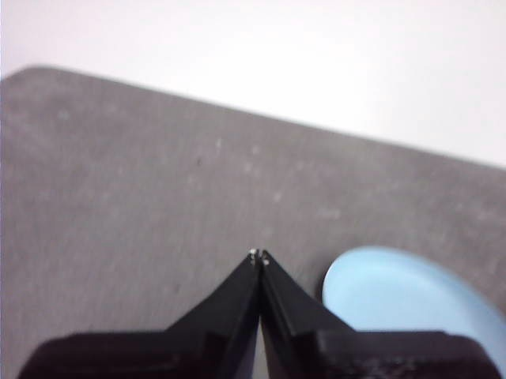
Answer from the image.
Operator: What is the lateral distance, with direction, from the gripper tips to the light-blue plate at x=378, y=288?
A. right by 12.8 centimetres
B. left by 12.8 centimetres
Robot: A
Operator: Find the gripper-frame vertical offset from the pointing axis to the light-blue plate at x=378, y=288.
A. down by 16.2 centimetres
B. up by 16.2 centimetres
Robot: A
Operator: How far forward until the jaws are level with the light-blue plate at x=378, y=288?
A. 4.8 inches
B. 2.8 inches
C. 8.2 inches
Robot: C
